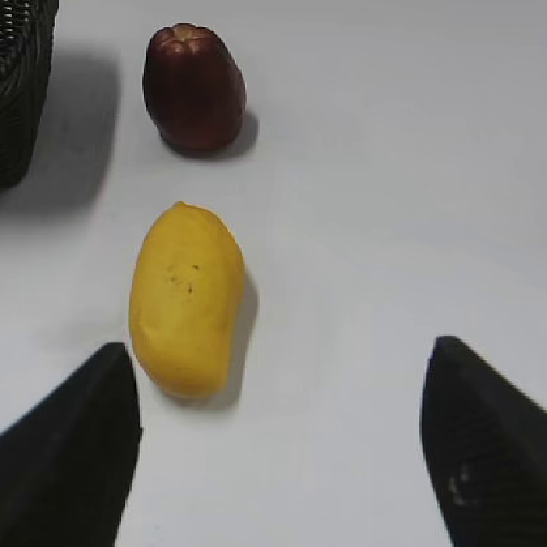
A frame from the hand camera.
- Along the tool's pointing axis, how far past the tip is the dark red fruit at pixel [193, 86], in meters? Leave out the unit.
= 0.36
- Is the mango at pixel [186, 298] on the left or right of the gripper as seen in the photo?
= left
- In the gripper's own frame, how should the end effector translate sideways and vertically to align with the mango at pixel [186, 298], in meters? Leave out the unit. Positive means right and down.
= [-0.05, 0.09]
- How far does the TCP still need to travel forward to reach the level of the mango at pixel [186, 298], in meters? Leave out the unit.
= 0.21
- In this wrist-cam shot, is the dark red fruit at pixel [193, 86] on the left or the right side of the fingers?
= left
